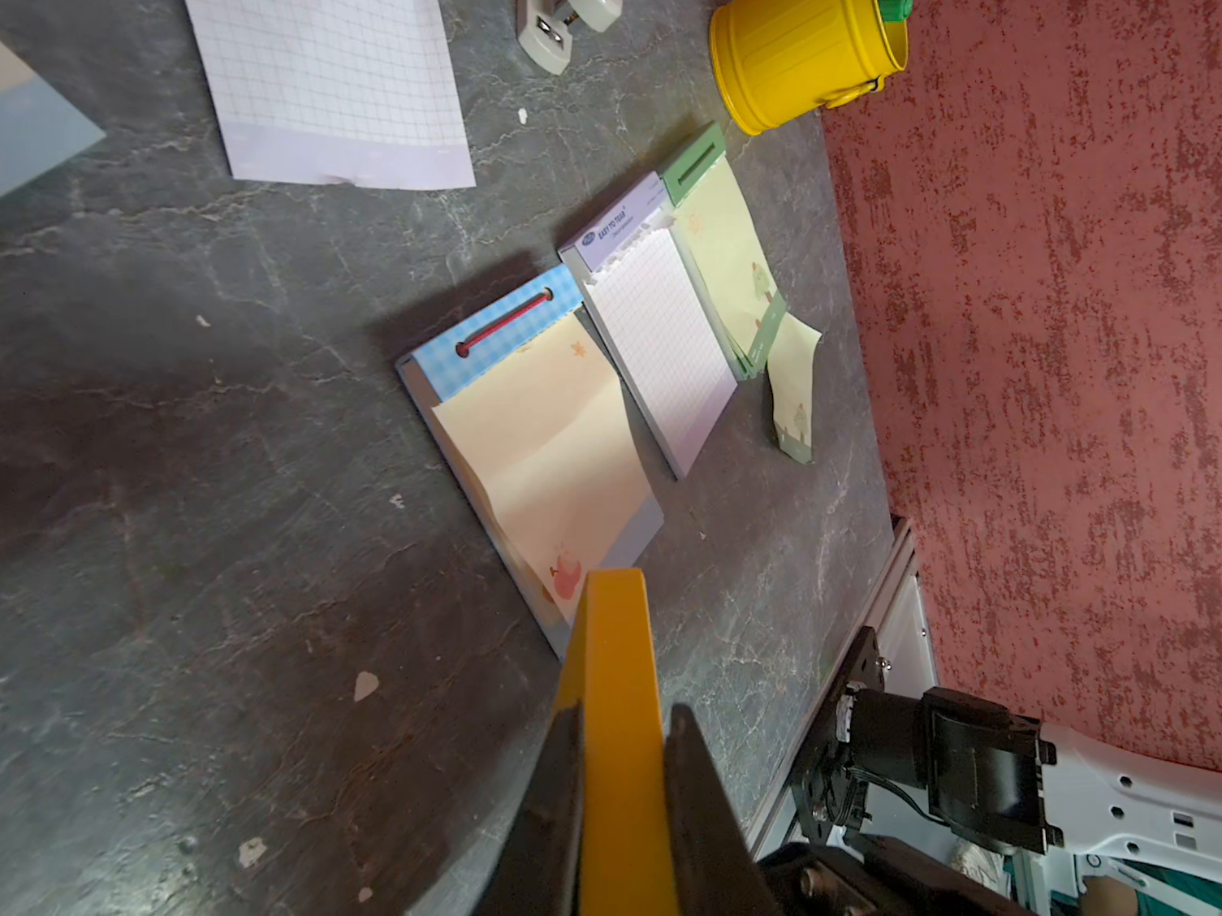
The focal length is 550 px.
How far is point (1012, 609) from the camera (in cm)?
67.2
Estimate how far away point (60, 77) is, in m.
0.144
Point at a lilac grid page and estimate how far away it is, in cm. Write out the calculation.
Location: (317, 20)
Endpoints: (204, 64), (450, 64)
Size in the image = 450 - 204 = 246 px
Actual size ≈ 8.6 cm
Distance = focal length · actual size / size in the image = 550 · 8.6 / 246 = 19.2 cm
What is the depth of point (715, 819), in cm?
6.7
